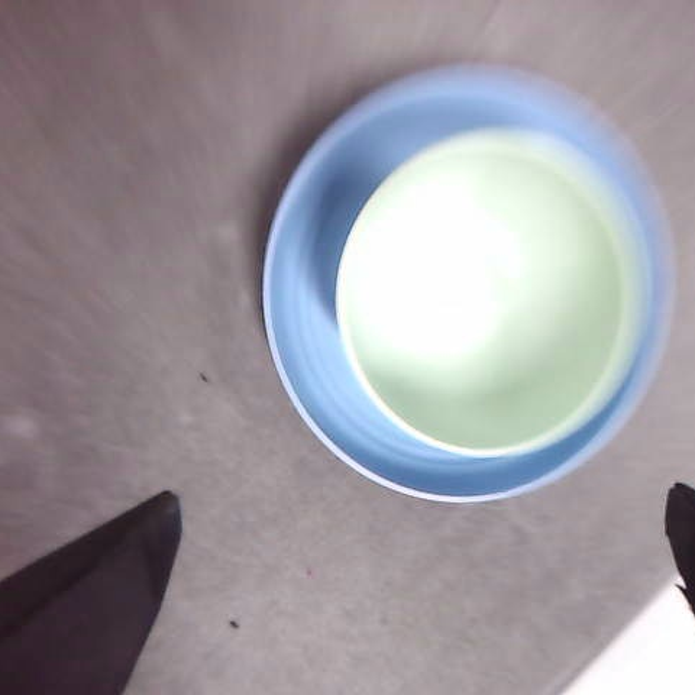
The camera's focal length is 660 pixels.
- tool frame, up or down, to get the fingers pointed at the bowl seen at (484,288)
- down
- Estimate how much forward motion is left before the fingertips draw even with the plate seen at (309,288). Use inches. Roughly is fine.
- around 8 inches
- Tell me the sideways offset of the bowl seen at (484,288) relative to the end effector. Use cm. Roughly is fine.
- right 3 centimetres
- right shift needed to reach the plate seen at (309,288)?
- nope
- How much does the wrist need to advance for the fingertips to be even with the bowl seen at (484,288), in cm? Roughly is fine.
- around 23 centimetres
